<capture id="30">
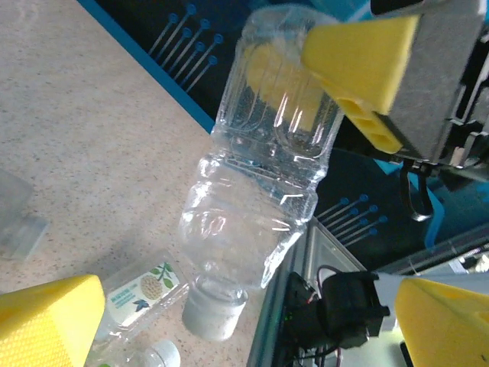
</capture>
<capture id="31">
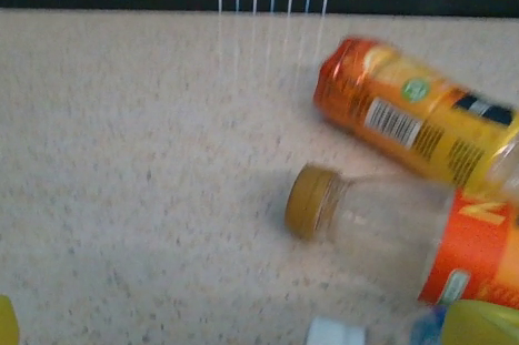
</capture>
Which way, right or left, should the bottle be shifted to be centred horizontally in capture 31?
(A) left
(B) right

A

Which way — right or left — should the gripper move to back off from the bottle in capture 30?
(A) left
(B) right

B

